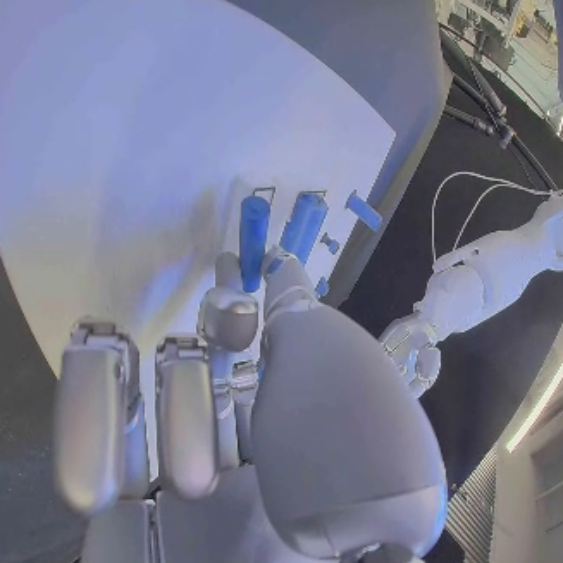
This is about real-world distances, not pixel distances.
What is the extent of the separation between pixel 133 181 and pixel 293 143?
102 millimetres

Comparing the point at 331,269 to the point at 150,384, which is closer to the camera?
the point at 150,384

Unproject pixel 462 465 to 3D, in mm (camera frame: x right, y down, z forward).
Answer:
(933, 704, 801)

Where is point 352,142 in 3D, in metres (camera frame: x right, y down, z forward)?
(0.068, -0.110, 0.208)

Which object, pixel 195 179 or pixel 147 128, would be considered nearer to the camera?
pixel 147 128

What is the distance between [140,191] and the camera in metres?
0.084

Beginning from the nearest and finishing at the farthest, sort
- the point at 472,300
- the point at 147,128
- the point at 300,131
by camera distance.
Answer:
the point at 147,128 < the point at 300,131 < the point at 472,300

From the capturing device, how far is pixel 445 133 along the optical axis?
1.855ft

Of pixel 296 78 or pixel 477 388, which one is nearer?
pixel 296 78

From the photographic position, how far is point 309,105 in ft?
0.453

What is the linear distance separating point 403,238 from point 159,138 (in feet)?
2.572

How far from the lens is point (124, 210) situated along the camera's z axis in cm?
8.2

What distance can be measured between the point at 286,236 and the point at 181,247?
0.075 meters

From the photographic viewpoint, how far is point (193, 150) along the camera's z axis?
95 mm

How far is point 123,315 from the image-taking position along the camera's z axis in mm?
104

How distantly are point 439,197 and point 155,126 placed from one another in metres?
0.788

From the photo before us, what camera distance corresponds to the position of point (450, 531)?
2.505 ft

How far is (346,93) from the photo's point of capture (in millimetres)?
161

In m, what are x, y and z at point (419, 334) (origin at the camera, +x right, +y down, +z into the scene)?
(0.234, 0.066, 0.348)

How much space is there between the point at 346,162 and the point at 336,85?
0.081m

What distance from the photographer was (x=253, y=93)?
0.103 m

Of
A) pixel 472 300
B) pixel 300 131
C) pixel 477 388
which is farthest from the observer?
pixel 477 388

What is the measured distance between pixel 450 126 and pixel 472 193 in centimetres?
17.7
